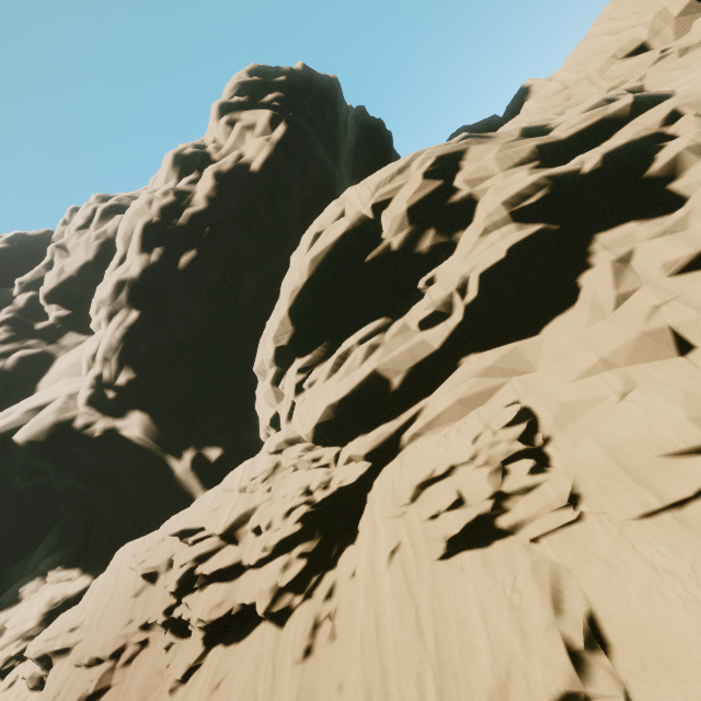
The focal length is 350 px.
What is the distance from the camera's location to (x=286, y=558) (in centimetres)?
1102

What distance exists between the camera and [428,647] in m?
7.20

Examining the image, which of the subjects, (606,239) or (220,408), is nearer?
(606,239)

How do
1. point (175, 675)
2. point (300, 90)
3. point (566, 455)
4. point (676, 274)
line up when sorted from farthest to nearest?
1. point (300, 90)
2. point (175, 675)
3. point (676, 274)
4. point (566, 455)

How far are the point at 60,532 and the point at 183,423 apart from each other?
41.9 ft

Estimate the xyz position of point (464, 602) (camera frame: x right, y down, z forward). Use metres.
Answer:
(2.43, 5.35, 7.43)

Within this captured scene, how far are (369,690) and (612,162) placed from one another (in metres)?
16.2

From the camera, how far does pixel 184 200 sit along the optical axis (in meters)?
31.6

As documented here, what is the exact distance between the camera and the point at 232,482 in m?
15.2

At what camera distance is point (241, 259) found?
100 ft

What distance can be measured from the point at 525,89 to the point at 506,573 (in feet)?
128

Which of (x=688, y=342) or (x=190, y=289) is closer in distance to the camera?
(x=688, y=342)

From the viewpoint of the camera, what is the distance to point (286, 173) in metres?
31.2

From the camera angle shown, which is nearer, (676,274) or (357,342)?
(676,274)

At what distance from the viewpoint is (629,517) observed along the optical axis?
739 cm

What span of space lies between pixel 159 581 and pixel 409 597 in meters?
12.5

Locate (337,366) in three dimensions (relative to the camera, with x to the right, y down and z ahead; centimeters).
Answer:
(-54, 68, 1498)

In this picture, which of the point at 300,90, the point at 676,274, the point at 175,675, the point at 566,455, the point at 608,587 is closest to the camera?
the point at 608,587

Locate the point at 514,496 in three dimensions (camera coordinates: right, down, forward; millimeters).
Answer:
(4216, 3764, 9023)

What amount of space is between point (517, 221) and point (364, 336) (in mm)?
7050

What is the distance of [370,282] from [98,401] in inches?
1081

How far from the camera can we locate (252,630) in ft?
34.1

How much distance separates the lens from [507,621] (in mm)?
6660
